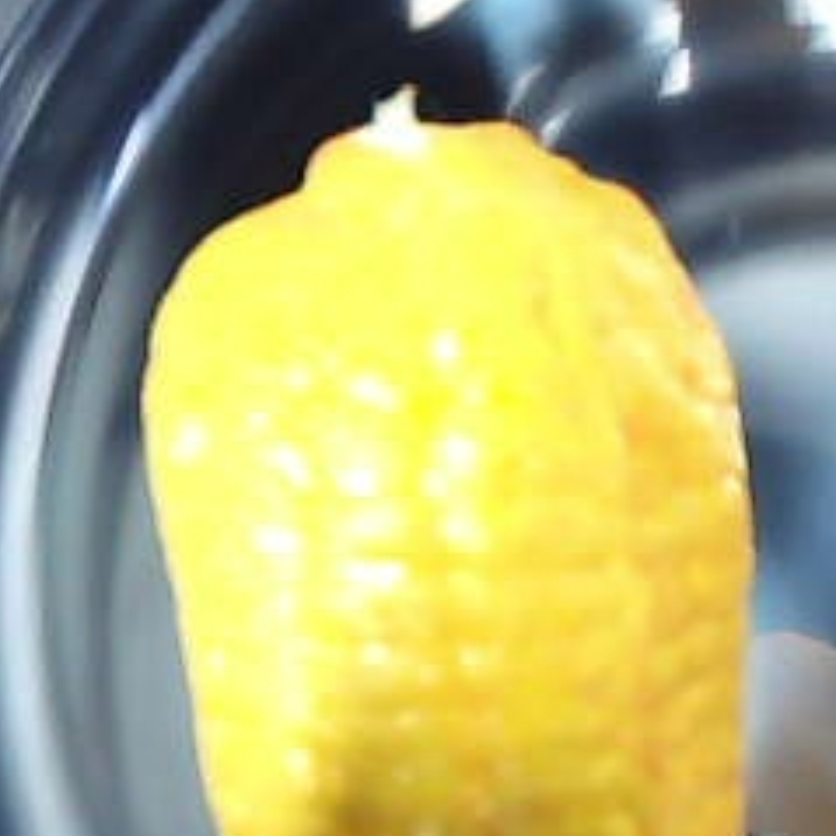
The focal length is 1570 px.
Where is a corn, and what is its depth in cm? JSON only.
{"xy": [445, 442], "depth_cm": 9.2}
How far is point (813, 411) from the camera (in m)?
0.285
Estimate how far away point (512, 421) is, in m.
0.092
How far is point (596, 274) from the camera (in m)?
0.098
